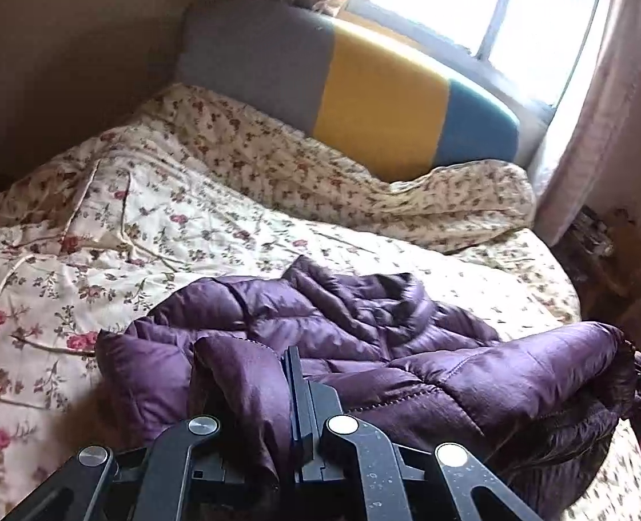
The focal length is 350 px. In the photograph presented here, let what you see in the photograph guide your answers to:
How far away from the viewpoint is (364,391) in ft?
0.445

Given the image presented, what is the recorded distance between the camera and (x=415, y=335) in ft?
1.207

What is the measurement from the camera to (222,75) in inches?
28.51

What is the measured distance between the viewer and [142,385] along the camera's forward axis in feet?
0.610

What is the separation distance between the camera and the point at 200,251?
0.457m

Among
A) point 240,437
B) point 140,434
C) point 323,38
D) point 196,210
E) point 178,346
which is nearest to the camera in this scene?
point 240,437

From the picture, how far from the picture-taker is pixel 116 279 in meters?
0.290

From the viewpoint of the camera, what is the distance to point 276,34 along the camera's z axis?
717 mm

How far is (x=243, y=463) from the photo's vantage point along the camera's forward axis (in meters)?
0.073

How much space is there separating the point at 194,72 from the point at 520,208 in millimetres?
1031

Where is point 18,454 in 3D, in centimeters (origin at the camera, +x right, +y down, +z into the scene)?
(-19.8, 13.3, 14.4)

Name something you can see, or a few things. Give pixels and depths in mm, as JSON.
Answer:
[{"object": "purple jacket", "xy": [386, 341], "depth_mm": 359}]

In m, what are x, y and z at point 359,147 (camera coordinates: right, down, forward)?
(0.104, -0.286, 0.867)

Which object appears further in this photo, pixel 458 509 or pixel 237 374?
pixel 237 374

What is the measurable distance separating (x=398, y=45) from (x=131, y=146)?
0.752 m

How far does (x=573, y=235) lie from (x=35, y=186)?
190.5cm

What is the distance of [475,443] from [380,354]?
223 mm

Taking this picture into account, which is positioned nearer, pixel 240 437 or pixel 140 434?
pixel 240 437
